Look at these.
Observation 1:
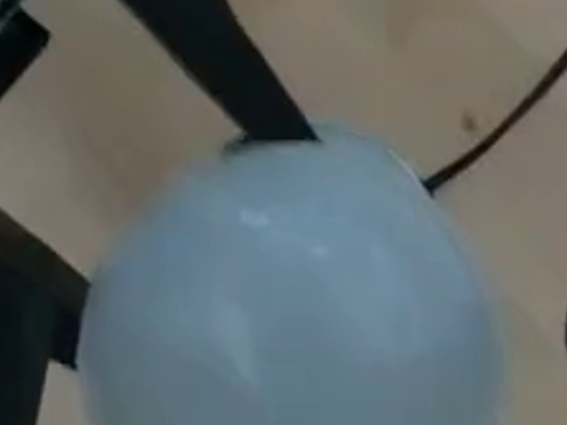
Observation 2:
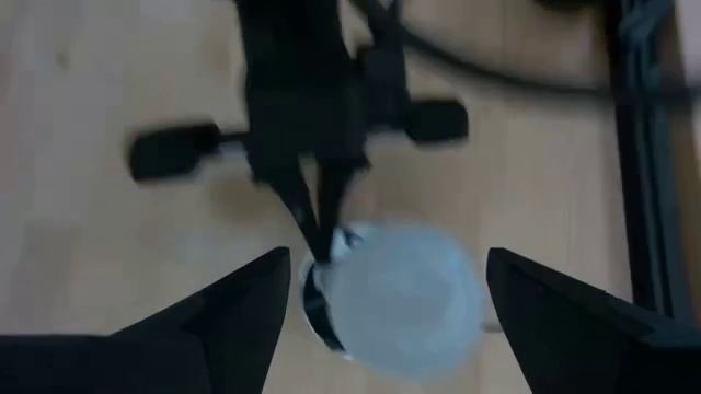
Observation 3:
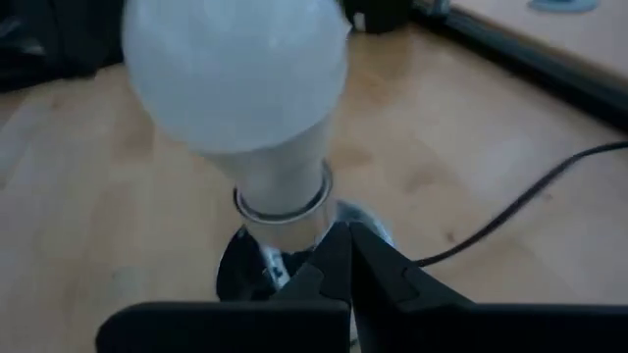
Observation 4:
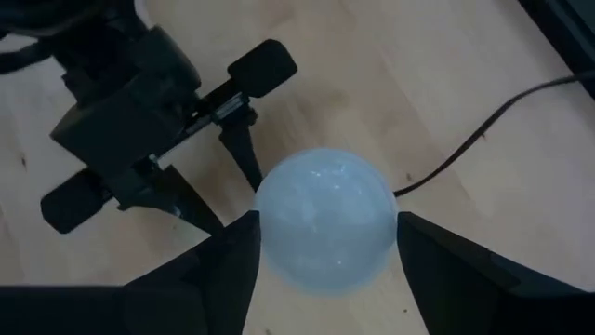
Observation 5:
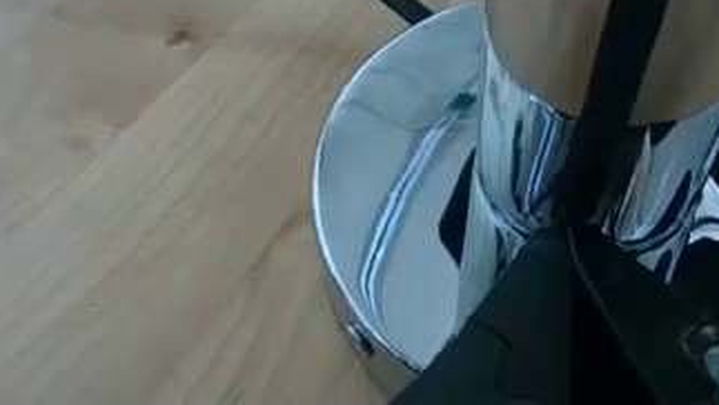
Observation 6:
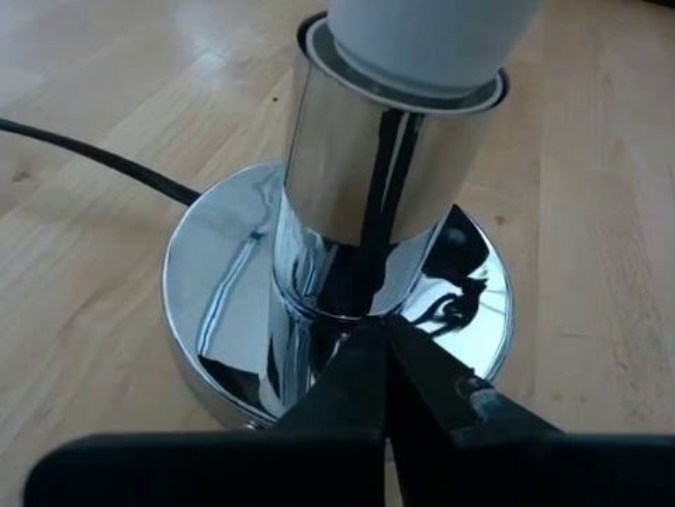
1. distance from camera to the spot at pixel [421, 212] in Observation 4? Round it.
25 centimetres
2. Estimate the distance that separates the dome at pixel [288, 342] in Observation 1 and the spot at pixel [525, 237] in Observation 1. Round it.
22 centimetres
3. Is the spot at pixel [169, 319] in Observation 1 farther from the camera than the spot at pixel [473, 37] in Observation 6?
yes
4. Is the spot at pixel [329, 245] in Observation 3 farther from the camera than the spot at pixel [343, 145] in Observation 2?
no
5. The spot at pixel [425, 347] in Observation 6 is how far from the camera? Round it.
9 centimetres
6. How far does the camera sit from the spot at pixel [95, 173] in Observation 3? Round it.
28 centimetres
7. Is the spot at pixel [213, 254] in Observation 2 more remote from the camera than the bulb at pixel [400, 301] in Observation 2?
yes
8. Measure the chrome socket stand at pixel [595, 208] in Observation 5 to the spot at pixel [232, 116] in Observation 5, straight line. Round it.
11 centimetres
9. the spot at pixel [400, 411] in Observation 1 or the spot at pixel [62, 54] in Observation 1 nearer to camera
the spot at pixel [400, 411] in Observation 1
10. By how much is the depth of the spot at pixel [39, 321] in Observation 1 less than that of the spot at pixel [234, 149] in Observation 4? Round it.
12 centimetres
